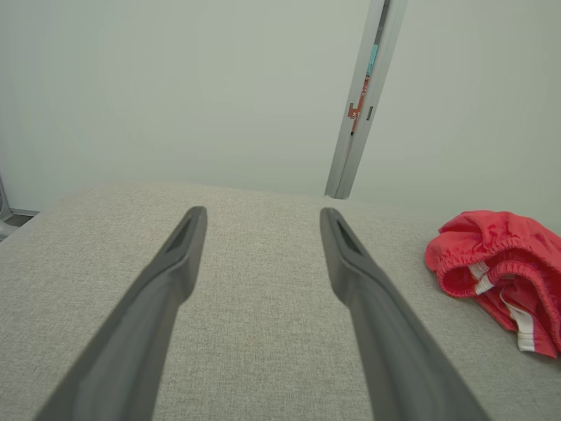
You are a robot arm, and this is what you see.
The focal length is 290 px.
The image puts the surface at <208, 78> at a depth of 27 inches.
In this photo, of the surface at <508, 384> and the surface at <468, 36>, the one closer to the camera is the surface at <508, 384>.
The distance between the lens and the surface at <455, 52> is 27 inches.
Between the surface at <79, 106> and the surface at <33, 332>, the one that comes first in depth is the surface at <33, 332>.
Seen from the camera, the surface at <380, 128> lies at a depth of 30 inches.
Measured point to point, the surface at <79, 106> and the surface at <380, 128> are 31 inches apart.
